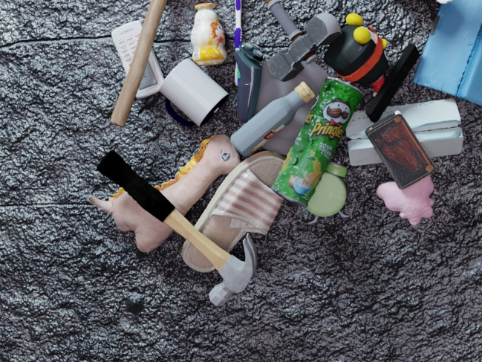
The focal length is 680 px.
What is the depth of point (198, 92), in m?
1.183
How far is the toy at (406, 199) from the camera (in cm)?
119.2
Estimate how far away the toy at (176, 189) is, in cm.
123.1
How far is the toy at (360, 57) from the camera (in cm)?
117.5
